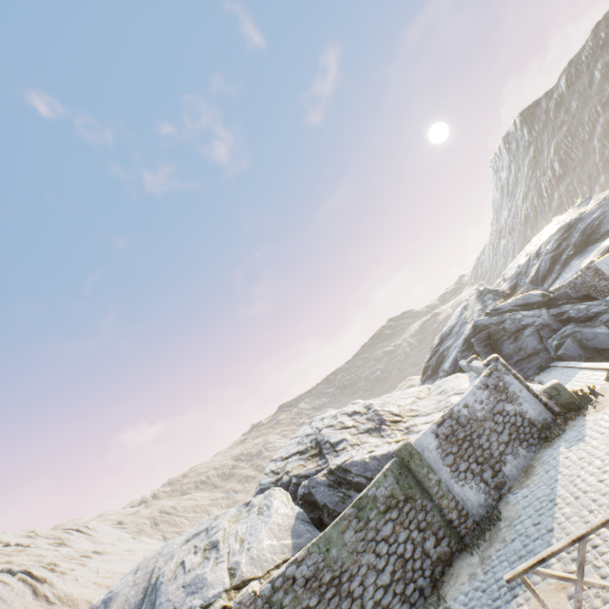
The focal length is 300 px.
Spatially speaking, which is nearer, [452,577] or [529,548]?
[529,548]

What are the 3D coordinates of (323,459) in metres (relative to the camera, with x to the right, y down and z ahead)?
(1.05, 8.78, 17.30)

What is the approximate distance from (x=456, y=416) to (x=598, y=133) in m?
109

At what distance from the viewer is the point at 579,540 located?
16.9 ft

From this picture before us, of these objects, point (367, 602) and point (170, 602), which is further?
point (170, 602)

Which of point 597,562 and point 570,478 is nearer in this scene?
point 597,562

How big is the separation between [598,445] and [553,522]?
3.07m

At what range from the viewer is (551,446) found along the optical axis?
35.4 feet

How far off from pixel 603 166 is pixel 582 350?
90989 millimetres

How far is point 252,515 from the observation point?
12.8 m

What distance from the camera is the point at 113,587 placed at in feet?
42.5

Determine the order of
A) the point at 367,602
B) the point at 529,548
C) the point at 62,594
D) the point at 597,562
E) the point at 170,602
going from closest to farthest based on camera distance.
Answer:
the point at 597,562 → the point at 529,548 → the point at 367,602 → the point at 170,602 → the point at 62,594

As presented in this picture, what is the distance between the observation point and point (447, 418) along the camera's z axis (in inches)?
450

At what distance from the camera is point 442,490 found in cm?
998

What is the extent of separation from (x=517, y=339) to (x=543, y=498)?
14.0 m

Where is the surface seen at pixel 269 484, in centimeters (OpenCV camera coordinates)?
(-194, 1009, 1705)

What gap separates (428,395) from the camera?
2358cm

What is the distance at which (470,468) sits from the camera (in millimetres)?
10586

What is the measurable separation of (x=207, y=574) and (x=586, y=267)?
2425 centimetres

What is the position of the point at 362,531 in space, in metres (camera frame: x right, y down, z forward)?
(1.75, 6.91, 9.27)

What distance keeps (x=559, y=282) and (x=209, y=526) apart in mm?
29122

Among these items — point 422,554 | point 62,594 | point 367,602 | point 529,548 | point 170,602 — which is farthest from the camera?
point 62,594

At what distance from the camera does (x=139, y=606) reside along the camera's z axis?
11422 mm
